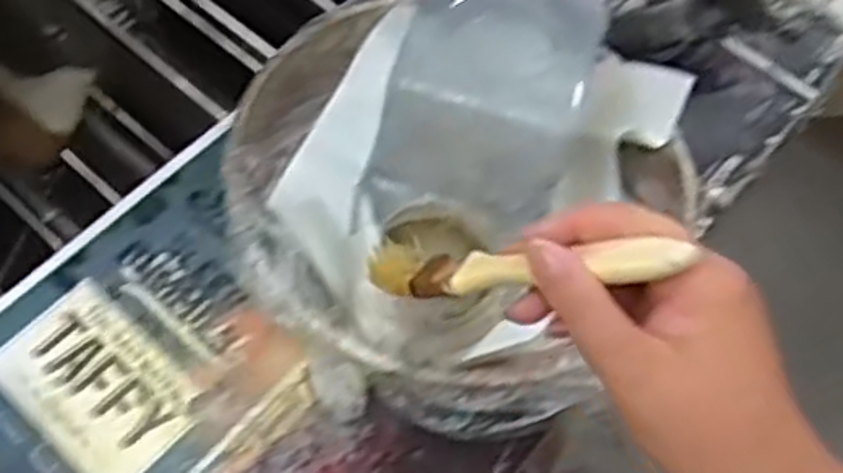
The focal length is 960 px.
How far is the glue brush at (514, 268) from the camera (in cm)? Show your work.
Edges: (367, 266), (699, 259)
Real span across the view: about 13.4 cm
Apparent span = sqrt((699 - 367)^2 + (266 - 259)^2) = 332 px
Distance from the camera = focal length * real span / apparent span = 960 * 13.4 / 332 = 38.7 cm
